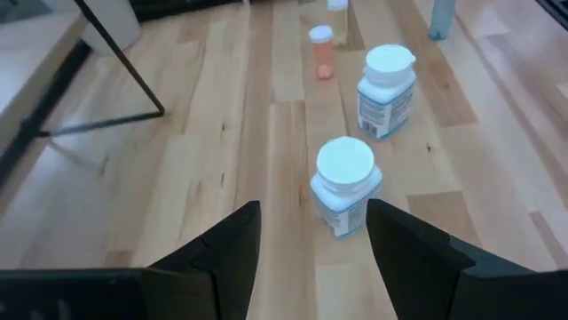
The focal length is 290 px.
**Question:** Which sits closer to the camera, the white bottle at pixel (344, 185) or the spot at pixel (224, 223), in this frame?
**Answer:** The spot at pixel (224, 223)

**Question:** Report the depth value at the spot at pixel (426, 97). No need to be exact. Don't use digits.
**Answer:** Thirty-three centimetres

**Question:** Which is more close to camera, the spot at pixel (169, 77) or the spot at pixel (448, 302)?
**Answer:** The spot at pixel (448, 302)

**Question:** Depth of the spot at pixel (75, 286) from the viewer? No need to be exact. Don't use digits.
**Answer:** Four centimetres

